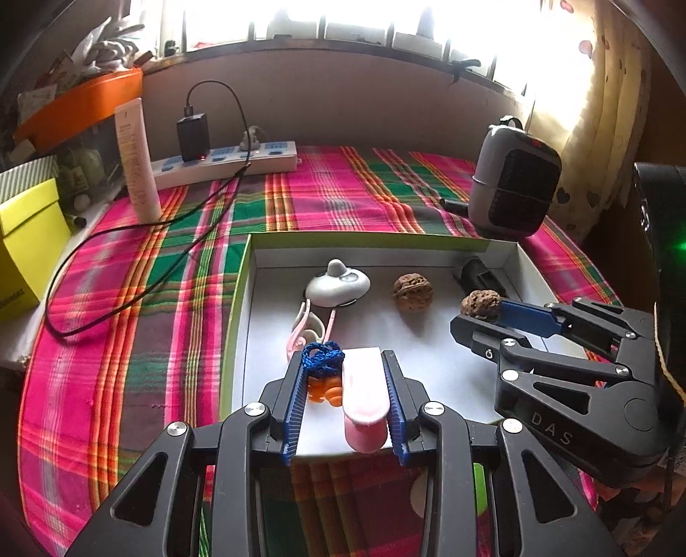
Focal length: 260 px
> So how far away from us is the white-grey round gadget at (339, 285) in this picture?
16.6 cm.
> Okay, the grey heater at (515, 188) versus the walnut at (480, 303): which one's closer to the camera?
The walnut.
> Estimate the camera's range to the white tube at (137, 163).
18.7 cm.
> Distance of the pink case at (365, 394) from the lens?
9.5 cm.
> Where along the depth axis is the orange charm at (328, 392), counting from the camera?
10.6 cm.
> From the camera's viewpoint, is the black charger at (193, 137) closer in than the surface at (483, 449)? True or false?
False.
